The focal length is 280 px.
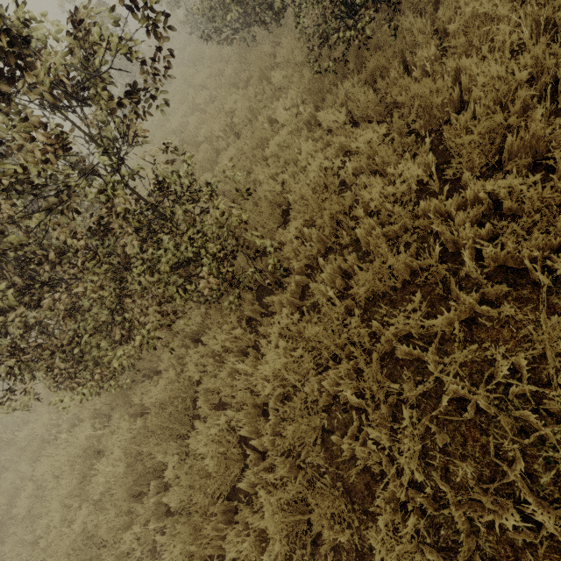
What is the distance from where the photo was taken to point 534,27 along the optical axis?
3070 mm

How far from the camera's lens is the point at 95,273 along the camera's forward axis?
3.07m

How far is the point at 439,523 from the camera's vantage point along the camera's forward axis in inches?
89.4

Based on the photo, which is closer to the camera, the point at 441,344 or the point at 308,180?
the point at 441,344

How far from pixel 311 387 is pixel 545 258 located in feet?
8.26

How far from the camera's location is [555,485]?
2.00m

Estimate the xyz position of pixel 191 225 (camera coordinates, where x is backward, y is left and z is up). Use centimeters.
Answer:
(-350, 111, 68)

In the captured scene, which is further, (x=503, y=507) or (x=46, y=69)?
(x=503, y=507)

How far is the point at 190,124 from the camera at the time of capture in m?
8.34

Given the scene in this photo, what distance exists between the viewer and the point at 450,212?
3.04 m

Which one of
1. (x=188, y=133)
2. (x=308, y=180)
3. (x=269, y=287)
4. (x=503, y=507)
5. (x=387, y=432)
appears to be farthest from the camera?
(x=188, y=133)

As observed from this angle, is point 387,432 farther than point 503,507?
Yes

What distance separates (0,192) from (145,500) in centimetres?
415

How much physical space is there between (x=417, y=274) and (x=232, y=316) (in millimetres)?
2475

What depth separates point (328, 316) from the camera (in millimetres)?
3320

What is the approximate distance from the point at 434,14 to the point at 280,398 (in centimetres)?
639

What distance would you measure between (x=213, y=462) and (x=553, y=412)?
317 cm

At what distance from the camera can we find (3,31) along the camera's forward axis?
158 centimetres

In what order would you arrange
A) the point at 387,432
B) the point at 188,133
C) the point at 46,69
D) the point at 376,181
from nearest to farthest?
the point at 46,69 < the point at 387,432 < the point at 376,181 < the point at 188,133

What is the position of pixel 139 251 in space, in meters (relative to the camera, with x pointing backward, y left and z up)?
(-2.92, 1.47, 0.31)

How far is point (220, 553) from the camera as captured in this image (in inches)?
118

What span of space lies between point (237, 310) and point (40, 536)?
5.73 meters

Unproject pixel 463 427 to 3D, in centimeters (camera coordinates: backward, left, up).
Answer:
(-242, -158, -127)
